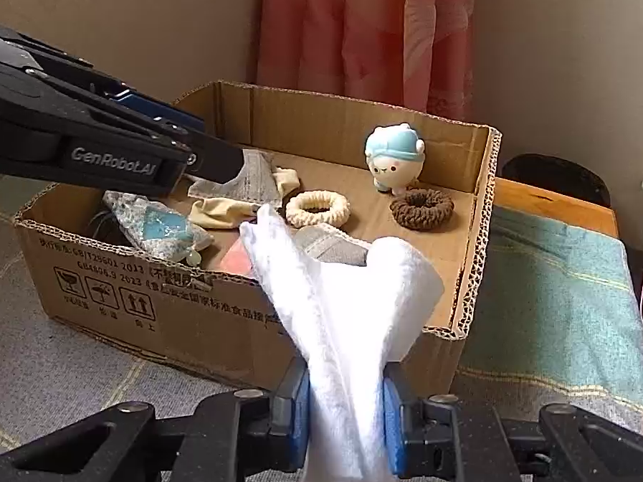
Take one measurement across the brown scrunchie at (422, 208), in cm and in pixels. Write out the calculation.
Actual size ≈ 4.7 cm
Edges: (391, 209), (453, 209)
Size in the image = 453 - 391 = 62 px
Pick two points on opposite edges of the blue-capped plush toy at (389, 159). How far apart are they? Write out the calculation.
Actual size ≈ 4.4 cm
Edges: (366, 159), (424, 159)
Size in the image = 424 - 366 = 58 px
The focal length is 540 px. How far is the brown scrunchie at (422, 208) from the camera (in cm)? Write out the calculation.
Depth = focal length · actual size / size in the image = 540 · 4.7 / 62 = 40.9 cm
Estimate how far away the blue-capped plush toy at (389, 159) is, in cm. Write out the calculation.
Depth = focal length · actual size / size in the image = 540 · 4.4 / 58 = 41.0 cm
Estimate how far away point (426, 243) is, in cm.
37.9
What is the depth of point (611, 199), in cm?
123.5
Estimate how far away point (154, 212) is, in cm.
33.6
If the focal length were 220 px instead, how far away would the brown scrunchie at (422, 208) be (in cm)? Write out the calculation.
Depth = focal length · actual size / size in the image = 220 · 4.7 / 62 = 16.7 cm
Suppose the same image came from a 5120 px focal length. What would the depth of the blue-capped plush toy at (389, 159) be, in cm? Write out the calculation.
Depth = focal length · actual size / size in the image = 5120 · 4.4 / 58 = 388.4 cm
